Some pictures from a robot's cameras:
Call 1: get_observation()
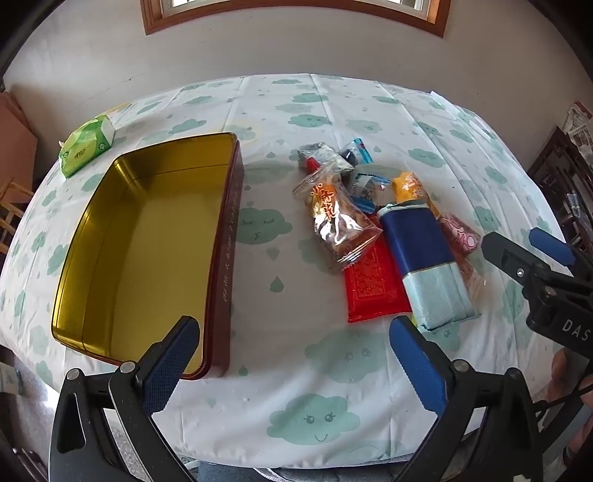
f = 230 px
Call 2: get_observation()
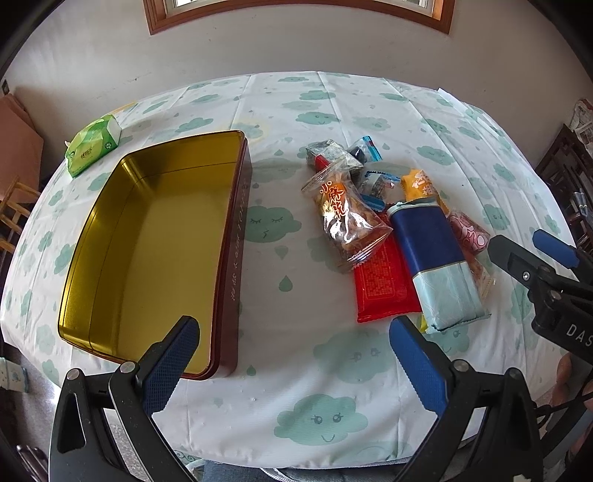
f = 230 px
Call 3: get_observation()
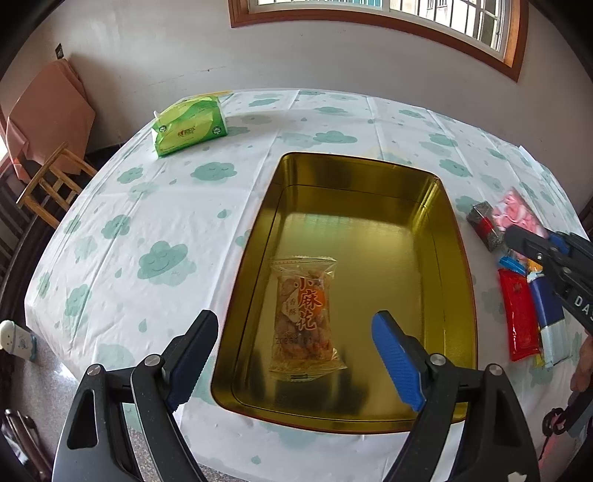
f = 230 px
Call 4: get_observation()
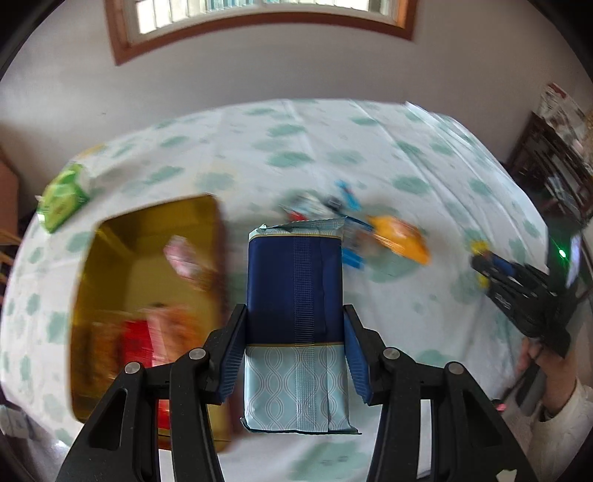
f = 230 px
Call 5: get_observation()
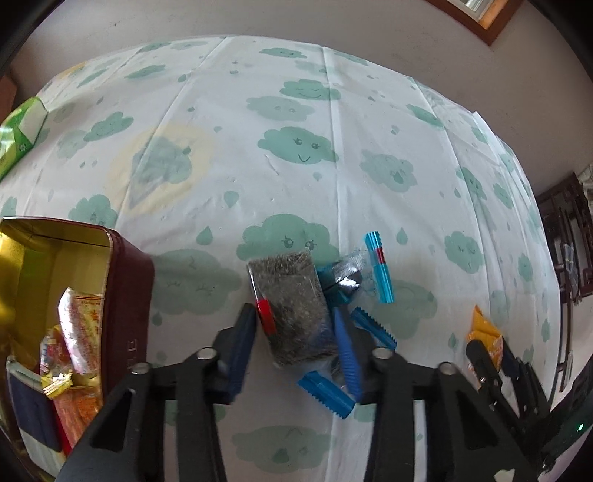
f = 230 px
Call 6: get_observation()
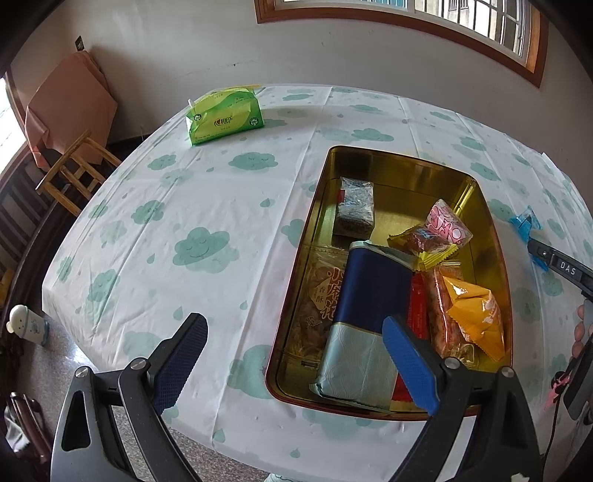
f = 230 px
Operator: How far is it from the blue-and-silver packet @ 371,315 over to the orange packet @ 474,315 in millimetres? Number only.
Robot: 79
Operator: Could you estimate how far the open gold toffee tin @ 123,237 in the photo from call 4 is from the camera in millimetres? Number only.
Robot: 241
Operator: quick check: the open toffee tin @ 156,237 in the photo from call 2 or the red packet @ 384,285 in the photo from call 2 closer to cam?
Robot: red packet
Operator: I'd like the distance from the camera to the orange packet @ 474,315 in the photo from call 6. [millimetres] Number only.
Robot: 119
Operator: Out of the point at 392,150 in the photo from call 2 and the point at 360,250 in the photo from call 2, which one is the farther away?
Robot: point at 392,150 in the photo from call 2
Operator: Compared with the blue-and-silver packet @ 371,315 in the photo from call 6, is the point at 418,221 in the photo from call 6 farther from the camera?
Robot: Yes
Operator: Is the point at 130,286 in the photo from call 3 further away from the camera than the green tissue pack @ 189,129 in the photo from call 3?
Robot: No
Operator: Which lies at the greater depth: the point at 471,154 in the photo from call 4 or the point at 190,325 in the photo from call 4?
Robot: point at 471,154 in the photo from call 4
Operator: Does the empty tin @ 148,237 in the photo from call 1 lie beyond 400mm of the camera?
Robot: No
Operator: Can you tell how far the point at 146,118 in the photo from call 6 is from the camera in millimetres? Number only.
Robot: 1384
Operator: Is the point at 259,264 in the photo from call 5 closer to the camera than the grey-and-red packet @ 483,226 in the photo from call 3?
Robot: Yes
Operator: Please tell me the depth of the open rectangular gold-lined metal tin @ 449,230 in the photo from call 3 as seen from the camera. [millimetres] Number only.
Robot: 179
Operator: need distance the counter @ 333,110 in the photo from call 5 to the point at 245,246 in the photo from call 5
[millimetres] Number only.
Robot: 175
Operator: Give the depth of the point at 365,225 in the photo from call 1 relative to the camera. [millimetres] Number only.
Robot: 178
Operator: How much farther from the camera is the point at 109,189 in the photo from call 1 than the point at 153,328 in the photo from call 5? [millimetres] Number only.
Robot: 88
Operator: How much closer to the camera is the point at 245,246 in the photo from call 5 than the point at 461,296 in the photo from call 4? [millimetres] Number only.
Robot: 65
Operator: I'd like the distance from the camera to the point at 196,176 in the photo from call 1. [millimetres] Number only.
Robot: 256
